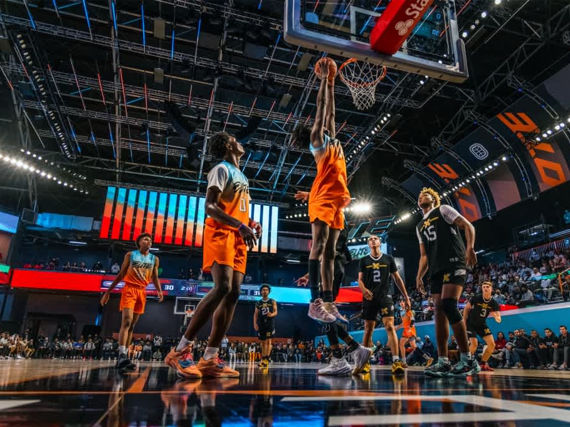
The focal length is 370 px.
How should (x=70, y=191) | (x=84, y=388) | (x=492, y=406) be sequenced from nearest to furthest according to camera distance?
(x=492, y=406) → (x=84, y=388) → (x=70, y=191)

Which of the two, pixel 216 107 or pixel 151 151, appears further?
pixel 151 151

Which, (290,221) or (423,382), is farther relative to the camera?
(290,221)

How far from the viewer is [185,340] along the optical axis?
3.05 m

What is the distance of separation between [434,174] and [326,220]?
14465mm

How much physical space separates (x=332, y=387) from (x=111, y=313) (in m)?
23.3

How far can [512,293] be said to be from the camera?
475 inches

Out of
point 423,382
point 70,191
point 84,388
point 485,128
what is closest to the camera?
point 84,388

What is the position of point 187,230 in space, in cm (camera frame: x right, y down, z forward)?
(-507, 87, 1979)

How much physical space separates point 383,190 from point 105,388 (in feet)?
66.0

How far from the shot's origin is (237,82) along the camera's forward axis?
1275 cm

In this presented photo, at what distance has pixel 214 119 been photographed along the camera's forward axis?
1517 centimetres

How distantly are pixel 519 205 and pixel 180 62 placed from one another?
51.7 feet

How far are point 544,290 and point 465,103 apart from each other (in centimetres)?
694

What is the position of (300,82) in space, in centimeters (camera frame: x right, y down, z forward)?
(52, -447, 1278)

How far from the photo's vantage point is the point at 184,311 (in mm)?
17385

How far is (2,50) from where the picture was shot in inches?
463

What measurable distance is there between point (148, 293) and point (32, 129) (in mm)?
9483

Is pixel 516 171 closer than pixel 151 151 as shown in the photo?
Yes

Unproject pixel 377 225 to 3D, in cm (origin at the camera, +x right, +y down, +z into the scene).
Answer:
(541, 67, 2158)

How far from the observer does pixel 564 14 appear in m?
9.77

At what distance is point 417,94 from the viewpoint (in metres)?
13.1

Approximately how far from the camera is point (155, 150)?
58.0 ft
